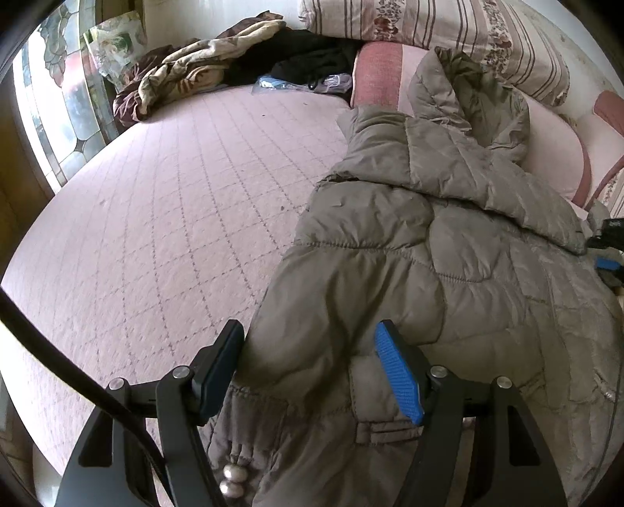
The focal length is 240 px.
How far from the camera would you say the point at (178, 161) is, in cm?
27.8

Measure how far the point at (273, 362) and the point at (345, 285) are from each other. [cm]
5.3

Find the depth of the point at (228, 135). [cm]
32.3

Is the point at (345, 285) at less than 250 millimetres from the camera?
Yes

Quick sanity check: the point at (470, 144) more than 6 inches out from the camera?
Yes

